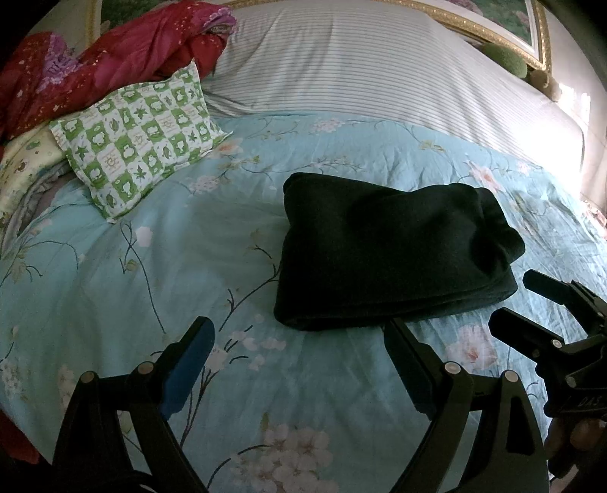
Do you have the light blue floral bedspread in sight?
Yes
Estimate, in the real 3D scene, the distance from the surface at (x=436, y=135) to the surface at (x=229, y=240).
Looks like 54.9 centimetres.
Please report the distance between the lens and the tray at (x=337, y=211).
I can't see the tray here.
